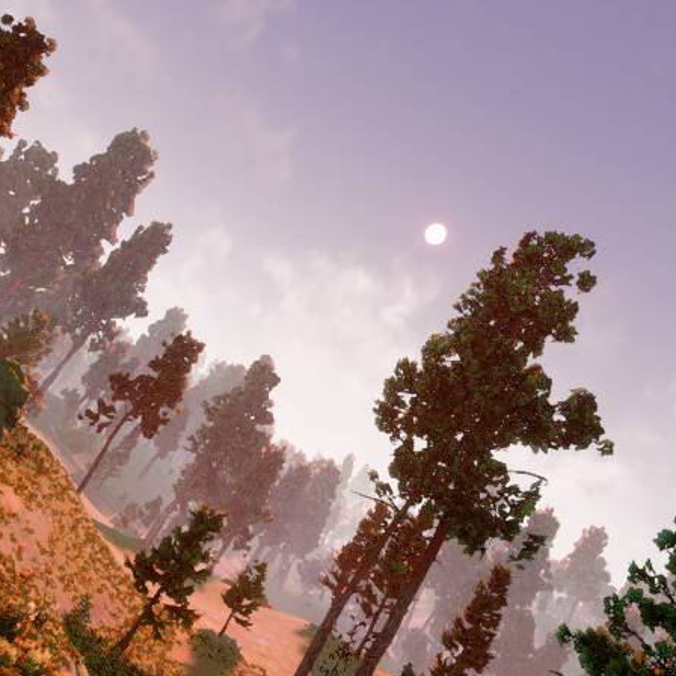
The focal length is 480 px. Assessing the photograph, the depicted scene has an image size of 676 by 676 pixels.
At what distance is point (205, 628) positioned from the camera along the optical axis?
1319 inches

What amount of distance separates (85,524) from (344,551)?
36409 millimetres

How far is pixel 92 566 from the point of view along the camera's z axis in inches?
1014

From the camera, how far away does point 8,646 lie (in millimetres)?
8827

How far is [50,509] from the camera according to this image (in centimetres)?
2381

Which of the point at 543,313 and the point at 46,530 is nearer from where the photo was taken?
the point at 46,530

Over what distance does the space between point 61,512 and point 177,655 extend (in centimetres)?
1097

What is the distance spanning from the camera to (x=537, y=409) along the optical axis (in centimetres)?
3290

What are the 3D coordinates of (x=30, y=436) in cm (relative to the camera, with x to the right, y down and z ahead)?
(-1803, 587, 2593)

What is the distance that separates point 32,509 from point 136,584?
22.2 feet

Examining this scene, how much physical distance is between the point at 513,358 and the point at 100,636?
3238 cm

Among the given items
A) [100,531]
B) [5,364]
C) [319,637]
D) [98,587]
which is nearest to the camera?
[5,364]

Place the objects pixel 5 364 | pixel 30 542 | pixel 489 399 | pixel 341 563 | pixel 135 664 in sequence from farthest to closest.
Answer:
1. pixel 341 563
2. pixel 489 399
3. pixel 135 664
4. pixel 5 364
5. pixel 30 542

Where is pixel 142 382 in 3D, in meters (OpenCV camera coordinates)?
(-24.60, 5.82, 57.63)

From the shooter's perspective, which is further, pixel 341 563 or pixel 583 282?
pixel 341 563

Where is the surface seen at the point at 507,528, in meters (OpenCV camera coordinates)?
(10.47, 12.19, 30.85)

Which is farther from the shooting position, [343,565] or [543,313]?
[343,565]

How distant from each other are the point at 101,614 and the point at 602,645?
24.4 meters

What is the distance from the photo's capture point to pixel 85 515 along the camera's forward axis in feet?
93.8

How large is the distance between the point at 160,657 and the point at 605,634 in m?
22.5

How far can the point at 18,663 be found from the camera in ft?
27.5

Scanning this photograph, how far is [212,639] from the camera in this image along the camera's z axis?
102 feet

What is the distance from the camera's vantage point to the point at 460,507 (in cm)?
3286
